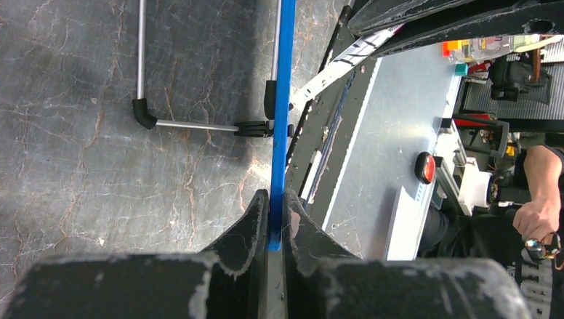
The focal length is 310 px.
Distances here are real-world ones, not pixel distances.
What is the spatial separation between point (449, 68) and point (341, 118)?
1.828 feet

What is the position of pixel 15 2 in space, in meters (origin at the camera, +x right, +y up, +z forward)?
(-0.160, 0.094, 0.185)

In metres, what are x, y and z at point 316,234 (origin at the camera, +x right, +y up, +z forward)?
(0.010, -0.022, 0.092)

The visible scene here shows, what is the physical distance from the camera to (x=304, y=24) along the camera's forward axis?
38.3 cm

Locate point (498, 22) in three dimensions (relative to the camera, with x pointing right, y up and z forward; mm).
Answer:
(97, 61, 139)

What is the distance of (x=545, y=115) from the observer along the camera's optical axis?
9.727 feet

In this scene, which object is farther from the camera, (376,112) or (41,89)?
(376,112)

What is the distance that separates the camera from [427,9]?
14.4 centimetres

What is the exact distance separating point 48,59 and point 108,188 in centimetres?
9.6

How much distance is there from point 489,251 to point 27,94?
1.094 metres

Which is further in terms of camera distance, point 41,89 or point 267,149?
point 267,149

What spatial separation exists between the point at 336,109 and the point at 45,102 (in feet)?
1.140

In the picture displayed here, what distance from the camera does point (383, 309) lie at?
32mm

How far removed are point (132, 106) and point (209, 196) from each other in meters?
0.111

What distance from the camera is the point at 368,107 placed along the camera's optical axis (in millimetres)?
525

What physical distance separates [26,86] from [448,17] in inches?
9.58

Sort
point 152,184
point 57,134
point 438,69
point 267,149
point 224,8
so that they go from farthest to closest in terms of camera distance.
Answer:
point 438,69 → point 267,149 → point 224,8 → point 152,184 → point 57,134

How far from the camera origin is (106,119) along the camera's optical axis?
230 millimetres

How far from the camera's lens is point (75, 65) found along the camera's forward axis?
21.1 centimetres

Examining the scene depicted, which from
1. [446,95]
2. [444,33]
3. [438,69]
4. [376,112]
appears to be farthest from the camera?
[446,95]

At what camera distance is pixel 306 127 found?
40.9 cm

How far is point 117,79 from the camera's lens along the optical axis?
23.2 centimetres

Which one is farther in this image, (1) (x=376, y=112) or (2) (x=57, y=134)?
(1) (x=376, y=112)
